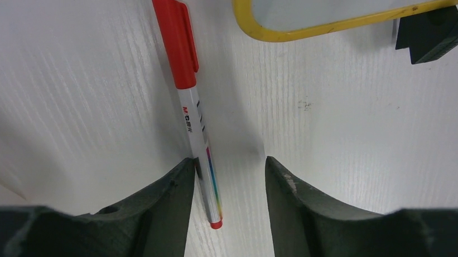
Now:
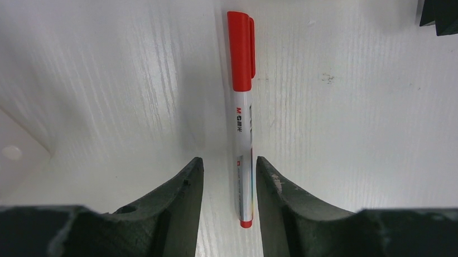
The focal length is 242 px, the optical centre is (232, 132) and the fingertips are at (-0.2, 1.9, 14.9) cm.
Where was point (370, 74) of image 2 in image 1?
[348, 97]
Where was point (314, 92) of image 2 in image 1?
[291, 120]
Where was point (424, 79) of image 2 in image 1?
[403, 99]
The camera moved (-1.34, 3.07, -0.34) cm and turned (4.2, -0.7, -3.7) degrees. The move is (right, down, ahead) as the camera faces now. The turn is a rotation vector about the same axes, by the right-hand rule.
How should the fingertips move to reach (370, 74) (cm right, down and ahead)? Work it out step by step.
In image 1: (348, 97)
Lens distortion: small
Corrected for the turn = (348, 97) rotated by (-4.2, 0.7, 3.7) degrees = (352, 122)
Parallax in y = 122 - 74 = 48 px
Pixels from centre = 122 - 132 = -10 px
Depth = (focal length * move down - pixels from centre * move ahead) / parallax = (242 * 3.07 - (-10) * (-0.34)) / 48 = (742.94 - 3.4) / 48 = 739.54 / 48 = 15.4 cm
Right of the camera: about 8.9 cm
Down from the camera: about -3.8 cm
From the fingertips = (right, down, depth) - fingertips = (8.9, -3.8, 15.4) - (-0.2, 1.9, 14.9) = (9.1, -5.7, 0.5) cm
If I closed now, would that point be between the fingertips? no
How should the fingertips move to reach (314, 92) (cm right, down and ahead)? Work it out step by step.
In image 1: (291, 120)
Lens distortion: small
Corrected for the turn = (291, 120) rotated by (-4.2, 0.7, 3.7) degrees = (294, 142)
Parallax in y = 142 - 92 = 50 px
Pixels from centre = 142 - 132 = 10 px
Depth = (focal length * move down - pixels from centre * move ahead) / parallax = (242 * 3.07 - 10 * (-0.34)) / 50 = (742.94 - (-3.4)) / 50 = 746.34 / 50 = 14.9 cm
Right of the camera = (x - centre x) * depth / focal length = (314 - 232) * 14.9 / 242 = 5.0 cm
Down from the camera = (y - centre y) * depth / focal length = (92 - 132) * 14.9 / 242 = -2.5 cm
From the fingertips = (right, down, depth) - fingertips = (5.0, -2.5, 14.9) - (-0.2, 1.9, 14.9) = (5.2, -4.4, 0.0) cm
If I closed now, would that point be between the fingertips? no
